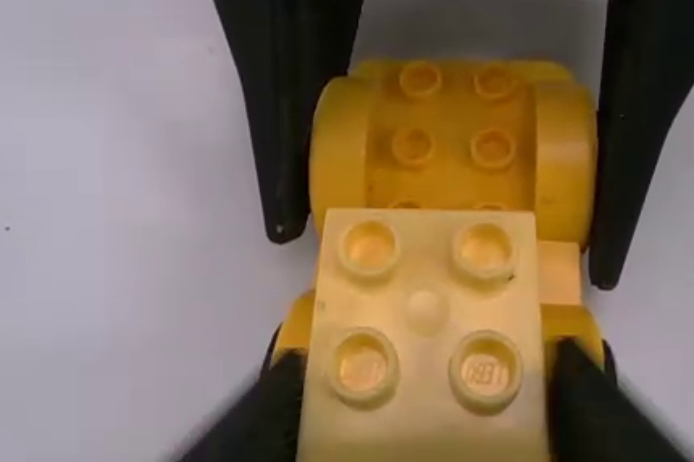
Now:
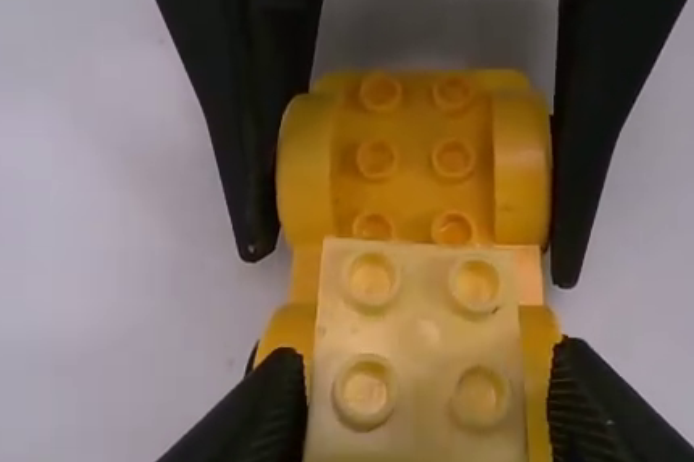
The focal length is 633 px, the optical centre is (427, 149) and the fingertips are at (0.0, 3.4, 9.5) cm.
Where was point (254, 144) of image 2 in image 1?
[288, 125]
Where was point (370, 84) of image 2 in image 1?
[410, 71]
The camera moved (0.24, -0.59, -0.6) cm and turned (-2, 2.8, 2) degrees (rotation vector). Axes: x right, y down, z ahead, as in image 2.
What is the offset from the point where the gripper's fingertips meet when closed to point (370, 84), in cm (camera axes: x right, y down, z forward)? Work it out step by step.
Same point in image 1: (410, 71)
Lens distortion: small
Corrected for the turn = (410, 71) rotated by (2, -2.8, -2) degrees = (376, 49)
Parallax in y = 49 - 84 = -35 px
Pixels from centre = 49 - 149 = -100 px
Depth = (focal length * move down - pixels from centre * move ahead) / parallax = (633 * (-0.59) - (-100) * (-0.6)) / (-35) = (-373.47 - 60) / (-35) = -433.47 / (-35) = 12.4 cm
Right of the camera = (x - centre x) * depth / focal length = (370 - 427) * 12.4 / 633 = -1.1 cm
Down from the camera = (y - centre y) * depth / focal length = (84 - 149) * 12.4 / 633 = -1.3 cm
Offset = (right, down, depth) - fingertips = (-1.1, -1.3, 12.4) - (0.0, 3.4, 9.5) = (-1.1, -4.7, 2.9) cm
Would the fingertips close on that exact spot? no
